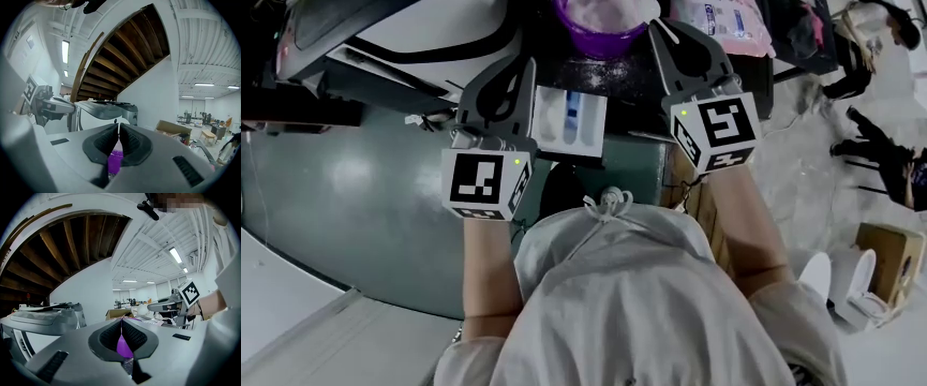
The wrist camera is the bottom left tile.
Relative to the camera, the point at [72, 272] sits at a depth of 116.0 centimetres.
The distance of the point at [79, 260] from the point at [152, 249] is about 226.5 centimetres.
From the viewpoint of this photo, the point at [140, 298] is 508.3 centimetres away.
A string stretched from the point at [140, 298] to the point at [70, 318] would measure 528.9 centimetres.
